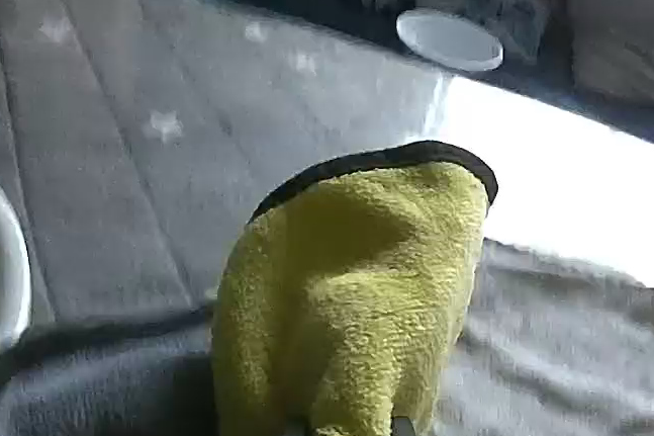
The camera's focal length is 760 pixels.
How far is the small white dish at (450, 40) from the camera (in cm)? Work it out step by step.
True size ≈ 20.0 cm
Edges: (395, 27), (503, 56)
Size in the image = √((503 − 395)² + (56 − 27)²) = 112 px
Distance = focal length × true size / size in the image = 760 × 20.0 / 112 = 135.7 cm
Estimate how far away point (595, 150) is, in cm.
46.9
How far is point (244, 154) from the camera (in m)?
0.375
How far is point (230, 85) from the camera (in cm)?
43.3
